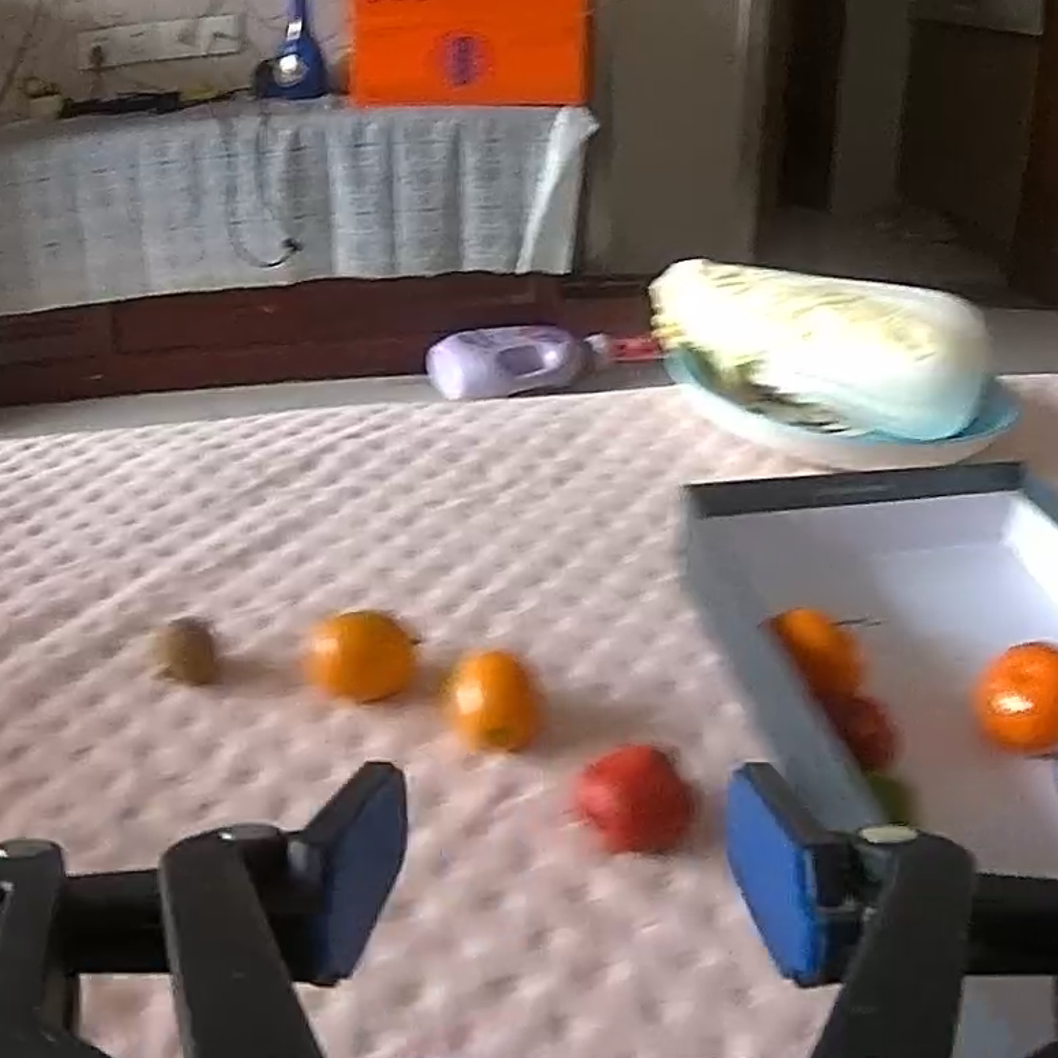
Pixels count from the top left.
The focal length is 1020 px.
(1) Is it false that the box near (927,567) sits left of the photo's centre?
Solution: Yes
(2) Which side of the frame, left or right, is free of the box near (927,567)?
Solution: Left
